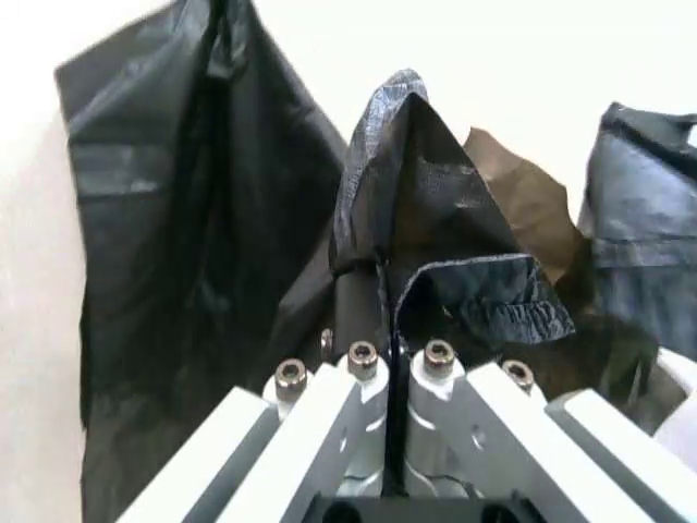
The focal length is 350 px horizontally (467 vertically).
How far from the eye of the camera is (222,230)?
0.379 m

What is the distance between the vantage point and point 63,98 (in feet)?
0.828

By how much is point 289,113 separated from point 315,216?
87 mm

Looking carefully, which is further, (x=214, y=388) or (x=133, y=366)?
(x=214, y=388)

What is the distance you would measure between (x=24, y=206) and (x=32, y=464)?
0.216 m

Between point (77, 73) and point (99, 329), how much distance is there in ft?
0.502

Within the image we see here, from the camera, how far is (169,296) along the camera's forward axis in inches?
13.76

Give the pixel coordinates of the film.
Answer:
[436,219]

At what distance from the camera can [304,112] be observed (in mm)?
364

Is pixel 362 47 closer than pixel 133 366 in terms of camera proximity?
No

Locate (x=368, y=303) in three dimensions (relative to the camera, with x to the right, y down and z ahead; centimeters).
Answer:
(0.7, 0.9, 11.3)

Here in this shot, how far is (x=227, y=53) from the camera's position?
31.6 centimetres

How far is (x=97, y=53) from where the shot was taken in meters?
0.265

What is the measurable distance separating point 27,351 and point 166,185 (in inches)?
7.58

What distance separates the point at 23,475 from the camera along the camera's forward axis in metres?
0.372

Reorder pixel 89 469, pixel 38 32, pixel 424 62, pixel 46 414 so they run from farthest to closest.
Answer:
pixel 424 62 → pixel 46 414 → pixel 89 469 → pixel 38 32

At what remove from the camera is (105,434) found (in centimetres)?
33.1

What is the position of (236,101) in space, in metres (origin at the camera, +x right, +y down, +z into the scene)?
(-0.103, -0.116, 0.332)
